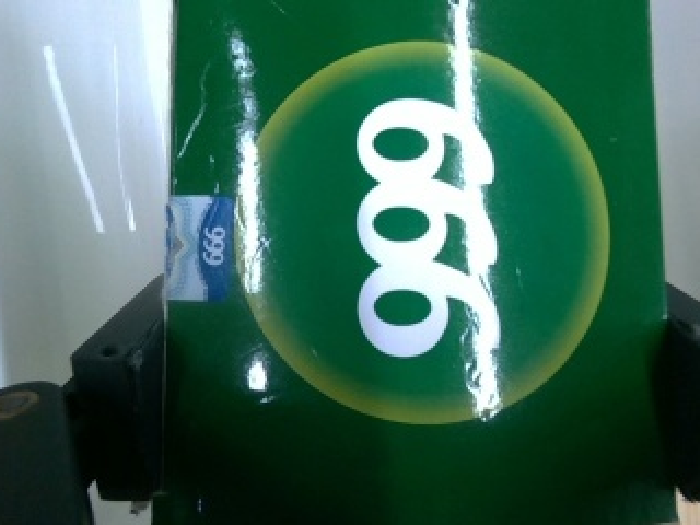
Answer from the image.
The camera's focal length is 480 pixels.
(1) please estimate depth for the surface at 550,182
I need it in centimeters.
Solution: 7.4 centimeters.
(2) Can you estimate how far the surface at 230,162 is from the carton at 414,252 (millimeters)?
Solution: 32 millimeters.
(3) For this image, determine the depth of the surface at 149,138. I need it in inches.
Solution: 8.6 inches.
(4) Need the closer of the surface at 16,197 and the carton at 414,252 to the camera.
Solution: The carton at 414,252.
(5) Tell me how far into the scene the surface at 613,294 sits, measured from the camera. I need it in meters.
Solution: 0.074 meters.
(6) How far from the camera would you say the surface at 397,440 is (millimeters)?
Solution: 72 millimeters.
